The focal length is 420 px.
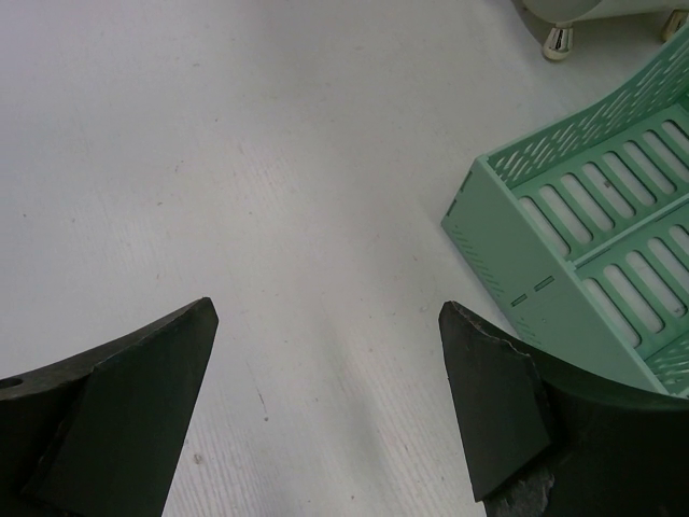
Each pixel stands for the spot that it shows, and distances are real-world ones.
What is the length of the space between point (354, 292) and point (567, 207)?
18.8 centimetres

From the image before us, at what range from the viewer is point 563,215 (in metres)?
0.336

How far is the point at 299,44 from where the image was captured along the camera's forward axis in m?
0.395

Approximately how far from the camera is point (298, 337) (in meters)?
0.296

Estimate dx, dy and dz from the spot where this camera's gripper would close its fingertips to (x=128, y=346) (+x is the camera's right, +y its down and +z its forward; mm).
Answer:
(-45, 3, -50)

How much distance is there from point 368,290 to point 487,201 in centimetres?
10.4

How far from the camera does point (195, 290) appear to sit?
1.005 feet

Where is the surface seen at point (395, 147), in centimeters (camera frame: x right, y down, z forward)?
(4.3, -10.0, 35.7)

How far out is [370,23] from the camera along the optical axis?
1.341 feet

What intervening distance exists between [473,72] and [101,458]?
413mm

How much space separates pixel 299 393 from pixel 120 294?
0.149 metres

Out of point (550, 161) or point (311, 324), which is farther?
point (550, 161)

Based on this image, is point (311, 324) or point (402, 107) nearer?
point (311, 324)

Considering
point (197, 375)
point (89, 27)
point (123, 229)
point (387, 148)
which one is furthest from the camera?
point (89, 27)

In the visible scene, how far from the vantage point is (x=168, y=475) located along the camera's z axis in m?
0.114

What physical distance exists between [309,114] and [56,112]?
218 mm

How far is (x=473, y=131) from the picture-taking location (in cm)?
36.6

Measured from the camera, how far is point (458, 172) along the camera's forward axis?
35.0cm

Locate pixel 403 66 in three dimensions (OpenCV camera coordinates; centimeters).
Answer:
(5.4, -18.5, 39.0)

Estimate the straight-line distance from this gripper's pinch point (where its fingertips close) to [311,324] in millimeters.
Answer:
154

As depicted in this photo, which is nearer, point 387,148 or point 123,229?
point 123,229

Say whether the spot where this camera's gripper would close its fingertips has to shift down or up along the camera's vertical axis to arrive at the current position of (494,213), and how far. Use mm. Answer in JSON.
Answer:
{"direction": "up", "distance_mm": 48}

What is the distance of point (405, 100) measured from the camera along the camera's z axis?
0.376 meters

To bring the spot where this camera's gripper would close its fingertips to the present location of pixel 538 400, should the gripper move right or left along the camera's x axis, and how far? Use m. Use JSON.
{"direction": "right", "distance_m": 0.042}

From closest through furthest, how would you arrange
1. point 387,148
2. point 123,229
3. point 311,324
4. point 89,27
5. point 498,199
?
point 498,199
point 311,324
point 123,229
point 387,148
point 89,27

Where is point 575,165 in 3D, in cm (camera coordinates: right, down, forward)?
(19.3, -8.3, 35.0)

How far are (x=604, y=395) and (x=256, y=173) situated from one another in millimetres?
312
